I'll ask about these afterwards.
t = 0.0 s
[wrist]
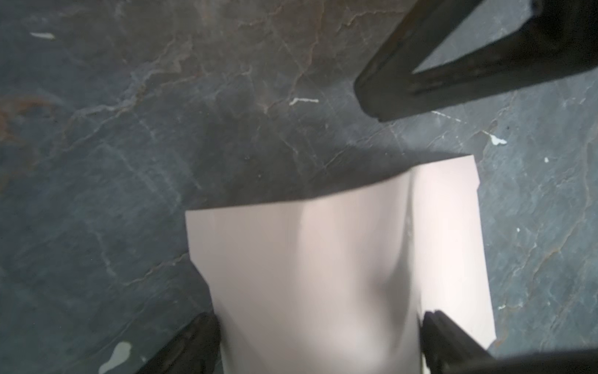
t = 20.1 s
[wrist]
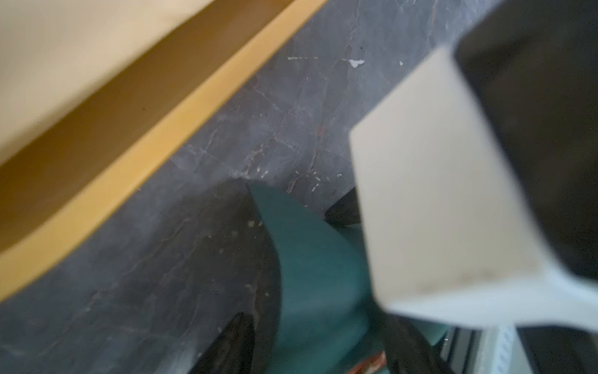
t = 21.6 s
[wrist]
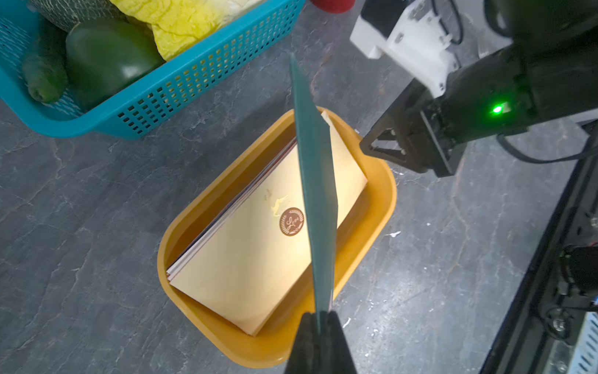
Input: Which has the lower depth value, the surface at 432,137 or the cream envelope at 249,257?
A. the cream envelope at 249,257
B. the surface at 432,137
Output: B.
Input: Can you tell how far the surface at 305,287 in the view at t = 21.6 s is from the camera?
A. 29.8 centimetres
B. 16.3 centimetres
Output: A.
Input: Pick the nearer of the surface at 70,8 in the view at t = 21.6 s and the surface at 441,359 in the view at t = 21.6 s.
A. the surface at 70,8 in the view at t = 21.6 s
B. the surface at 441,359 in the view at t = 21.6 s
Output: A.
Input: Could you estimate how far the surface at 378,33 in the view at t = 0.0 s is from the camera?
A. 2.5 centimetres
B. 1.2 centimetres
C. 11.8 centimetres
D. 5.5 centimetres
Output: C.
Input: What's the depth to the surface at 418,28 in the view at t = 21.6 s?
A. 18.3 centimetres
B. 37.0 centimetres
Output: A.
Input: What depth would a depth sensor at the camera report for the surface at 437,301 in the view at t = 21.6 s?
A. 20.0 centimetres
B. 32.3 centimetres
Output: B.
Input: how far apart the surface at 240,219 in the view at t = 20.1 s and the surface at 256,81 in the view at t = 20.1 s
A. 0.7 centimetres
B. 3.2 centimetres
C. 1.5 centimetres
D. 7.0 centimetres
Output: D.
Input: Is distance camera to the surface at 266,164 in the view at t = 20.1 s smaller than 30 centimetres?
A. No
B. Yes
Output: B.
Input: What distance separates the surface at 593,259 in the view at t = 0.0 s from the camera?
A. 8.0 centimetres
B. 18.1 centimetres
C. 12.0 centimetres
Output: B.
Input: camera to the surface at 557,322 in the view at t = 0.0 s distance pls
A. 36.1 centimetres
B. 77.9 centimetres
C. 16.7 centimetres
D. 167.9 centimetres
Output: C.
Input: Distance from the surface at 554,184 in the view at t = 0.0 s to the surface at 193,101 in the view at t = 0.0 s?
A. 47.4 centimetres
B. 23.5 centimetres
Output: B.
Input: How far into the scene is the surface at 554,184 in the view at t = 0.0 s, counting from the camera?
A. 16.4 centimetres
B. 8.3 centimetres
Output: A.
